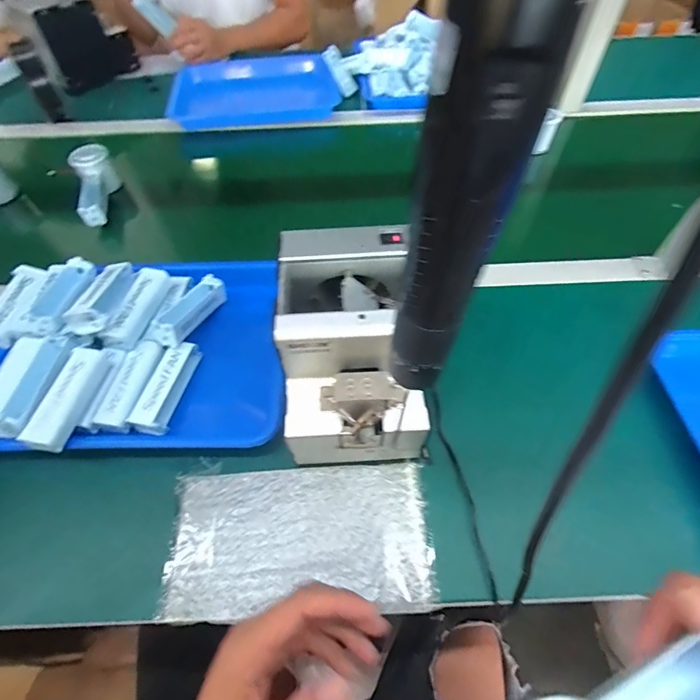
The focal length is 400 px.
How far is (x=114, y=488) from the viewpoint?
470mm

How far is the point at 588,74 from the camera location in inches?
28.41

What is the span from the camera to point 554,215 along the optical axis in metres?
1.016

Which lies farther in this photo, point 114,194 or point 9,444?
point 114,194

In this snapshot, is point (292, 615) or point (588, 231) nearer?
point (292, 615)

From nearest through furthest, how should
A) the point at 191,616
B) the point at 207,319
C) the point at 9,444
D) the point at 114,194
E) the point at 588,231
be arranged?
the point at 191,616, the point at 9,444, the point at 207,319, the point at 114,194, the point at 588,231

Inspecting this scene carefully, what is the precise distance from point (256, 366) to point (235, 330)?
0.205 ft

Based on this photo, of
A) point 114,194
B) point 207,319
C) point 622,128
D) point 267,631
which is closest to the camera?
point 267,631

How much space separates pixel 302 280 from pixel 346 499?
21.1 cm

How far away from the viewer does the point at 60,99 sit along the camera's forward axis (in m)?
0.781

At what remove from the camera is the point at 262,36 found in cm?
106.9

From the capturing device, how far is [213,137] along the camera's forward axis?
110.8cm

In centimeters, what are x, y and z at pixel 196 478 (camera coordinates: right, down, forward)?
(-15.1, 12.7, 39.6)

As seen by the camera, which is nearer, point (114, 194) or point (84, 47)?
point (114, 194)

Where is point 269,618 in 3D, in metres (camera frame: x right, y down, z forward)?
(-0.051, 0.170, 0.257)

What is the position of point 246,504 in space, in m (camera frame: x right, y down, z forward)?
(-0.098, 0.146, 0.380)

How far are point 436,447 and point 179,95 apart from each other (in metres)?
0.842

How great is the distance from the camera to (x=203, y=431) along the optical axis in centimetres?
46.6

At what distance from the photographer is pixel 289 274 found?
0.361 metres

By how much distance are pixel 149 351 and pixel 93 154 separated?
406mm

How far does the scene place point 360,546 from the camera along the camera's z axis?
35.8cm

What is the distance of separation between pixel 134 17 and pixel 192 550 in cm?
118.3

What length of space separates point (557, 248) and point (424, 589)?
3.229 ft
